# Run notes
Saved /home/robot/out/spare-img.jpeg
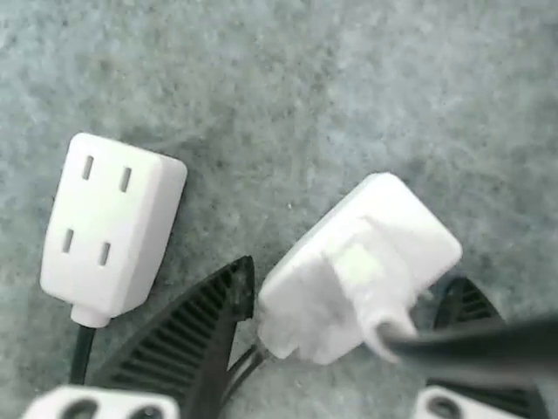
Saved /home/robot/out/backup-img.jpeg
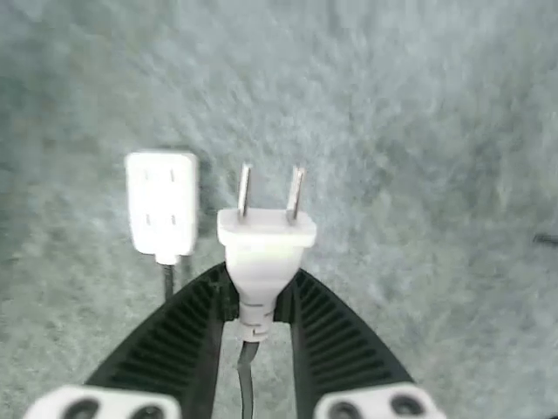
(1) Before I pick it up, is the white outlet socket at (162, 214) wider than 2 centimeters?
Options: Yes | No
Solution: Yes
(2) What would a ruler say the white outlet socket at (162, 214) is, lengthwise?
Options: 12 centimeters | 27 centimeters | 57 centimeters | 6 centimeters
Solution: 6 centimeters
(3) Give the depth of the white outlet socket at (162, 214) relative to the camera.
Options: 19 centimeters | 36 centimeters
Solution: 19 centimeters
